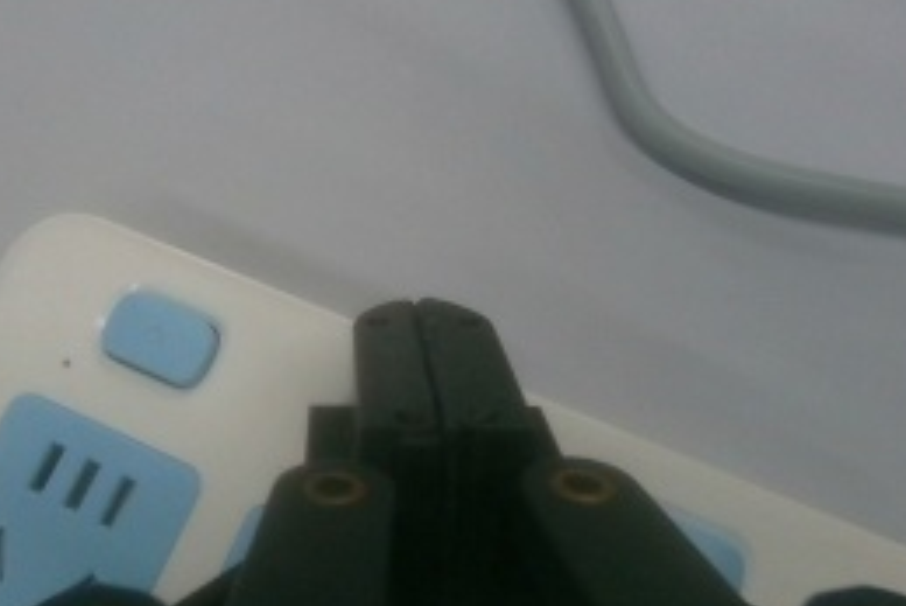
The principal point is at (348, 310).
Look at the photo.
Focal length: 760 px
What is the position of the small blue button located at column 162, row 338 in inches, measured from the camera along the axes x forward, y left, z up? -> 4.8, 1.2, -0.2
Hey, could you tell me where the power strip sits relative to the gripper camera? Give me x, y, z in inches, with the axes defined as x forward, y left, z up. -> 4.6, 1.5, -0.8
